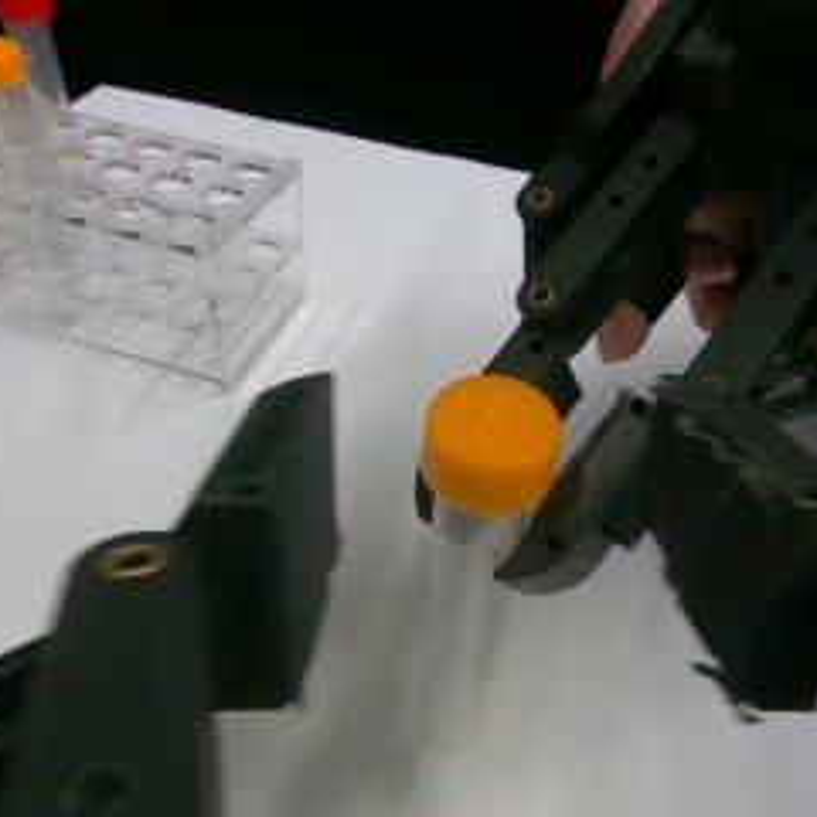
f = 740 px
<question>What distance separates the test-tube rack located at (171, 212) from the orange cap located at (491, 420)?</question>
<answer>22.3 cm.</answer>
<question>Let's figure out how wide the orange cap located at (491, 420) is.</question>
<answer>2.0 cm.</answer>
<question>For this image, determine the depth of the test-tube rack located at (171, 212).</question>
<answer>28.9 cm.</answer>
